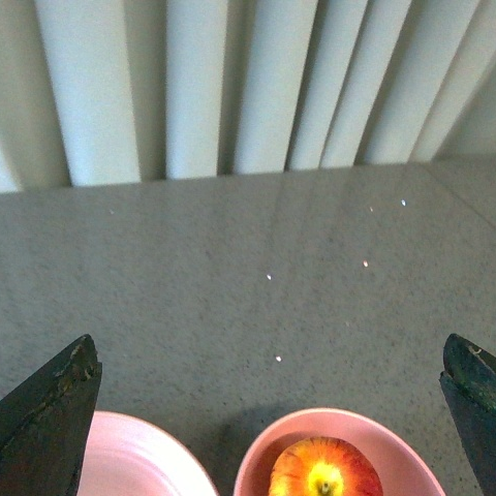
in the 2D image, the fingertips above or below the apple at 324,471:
Above.
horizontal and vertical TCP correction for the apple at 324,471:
2 inches right / 7 inches down.
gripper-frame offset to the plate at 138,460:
3 inches left / 8 inches down / 4 inches forward.
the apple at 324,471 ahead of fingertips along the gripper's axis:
3 inches.
